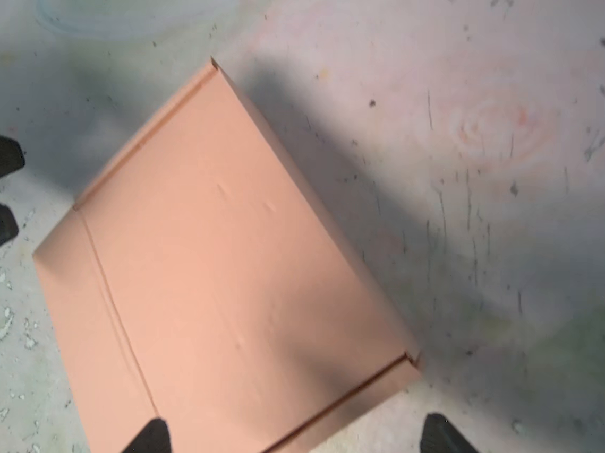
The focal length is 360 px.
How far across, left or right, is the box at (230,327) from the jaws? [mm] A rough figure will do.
Looks like 22 mm left.
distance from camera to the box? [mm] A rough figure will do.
142 mm.
